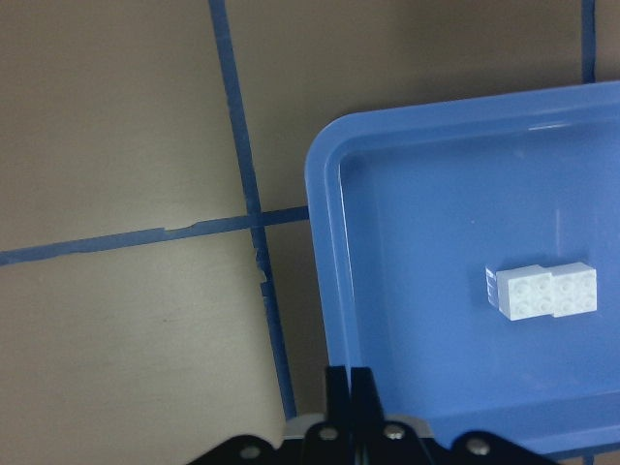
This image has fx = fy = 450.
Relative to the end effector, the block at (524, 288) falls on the right.
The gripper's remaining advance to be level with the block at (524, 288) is 16 centimeters.
